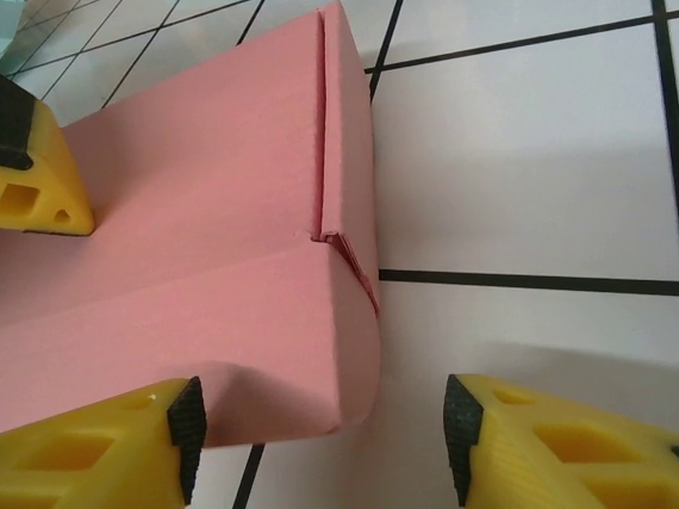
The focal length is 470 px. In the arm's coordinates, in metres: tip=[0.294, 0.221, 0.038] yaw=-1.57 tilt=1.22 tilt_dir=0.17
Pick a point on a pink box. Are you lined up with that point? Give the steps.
Pink box: pixel (224, 269)
Spot straight below the gripper: (323, 401)
Error right in the image ≈ -0.022 m
Error up in the image ≈ 0.033 m
Image right, in the arm's axes = (cos(yaw), sin(yaw)) = (cos(-1.57), sin(-1.57)) = (0.001, -1.000)
Image up, in the arm's axes = (-sin(yaw), cos(yaw)) = (1.000, 0.001)
Move = error right · image right + error up · image up = -0.022 · (0.001, -1.000) + 0.033 · (1.000, 0.001) = (0.033, 0.022) m
New position = tip + move = (0.294, 0.221) + (0.033, 0.022) = (0.327, 0.243) m
Distance to move = √(0.033² + 0.022²) = 0.040 m
Lined up (within 0.02 m)? 0.040 ≥ 0.02, so no
